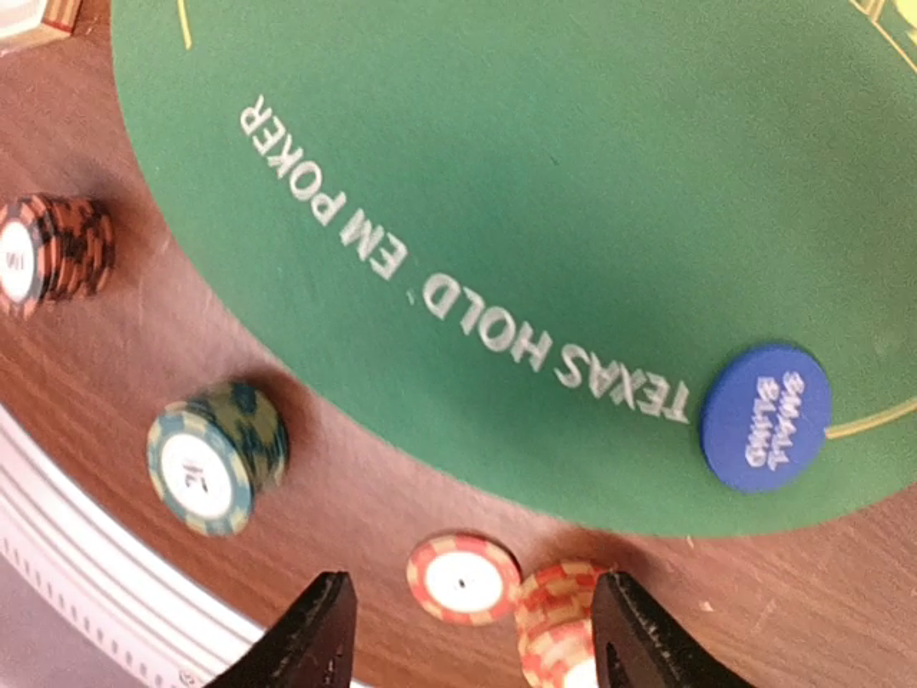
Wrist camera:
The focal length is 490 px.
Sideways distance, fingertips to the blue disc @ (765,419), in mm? right 91 millimetres
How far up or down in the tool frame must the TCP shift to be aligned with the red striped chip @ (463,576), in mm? down 50 millimetres
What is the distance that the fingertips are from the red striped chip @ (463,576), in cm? 6.9 centimetres
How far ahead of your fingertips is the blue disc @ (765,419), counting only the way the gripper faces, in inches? 1.8 inches
